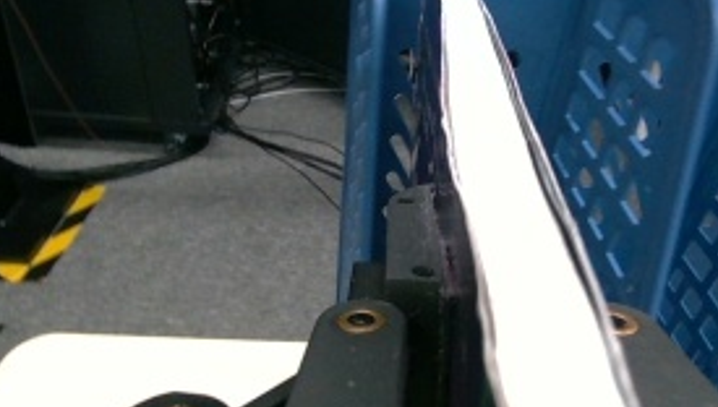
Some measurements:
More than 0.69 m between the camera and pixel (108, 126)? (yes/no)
Yes.
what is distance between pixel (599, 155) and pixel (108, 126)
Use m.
1.61
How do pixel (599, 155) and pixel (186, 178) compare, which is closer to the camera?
pixel (599, 155)
